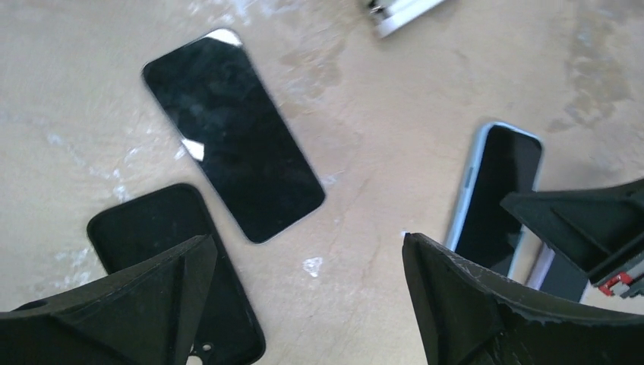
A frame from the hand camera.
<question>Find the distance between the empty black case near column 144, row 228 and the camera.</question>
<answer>About 222 mm</answer>
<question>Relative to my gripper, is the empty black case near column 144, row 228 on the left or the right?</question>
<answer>Left</answer>
